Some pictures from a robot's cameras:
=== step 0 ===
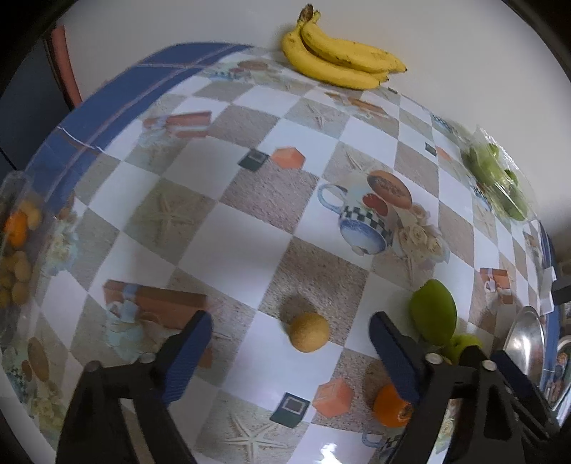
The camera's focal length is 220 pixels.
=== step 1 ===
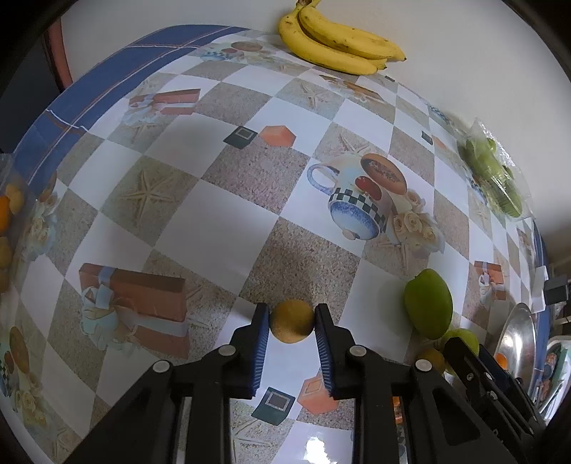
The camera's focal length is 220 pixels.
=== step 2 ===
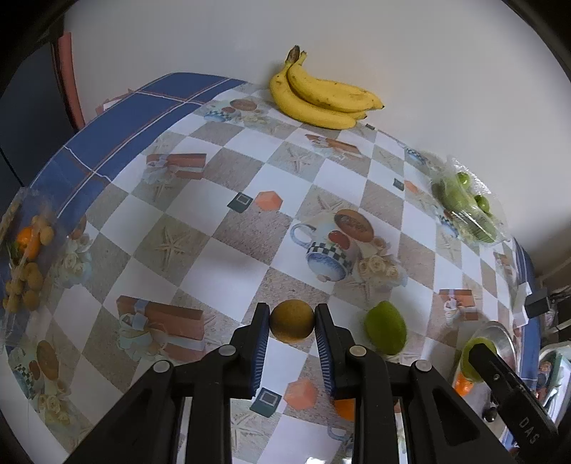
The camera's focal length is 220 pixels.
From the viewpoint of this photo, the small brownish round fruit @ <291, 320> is four inches away.
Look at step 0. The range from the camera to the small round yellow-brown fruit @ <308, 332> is five inches.
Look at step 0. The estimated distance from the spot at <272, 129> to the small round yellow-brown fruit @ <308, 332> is eight inches.
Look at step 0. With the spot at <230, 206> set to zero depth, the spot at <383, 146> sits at two inches.
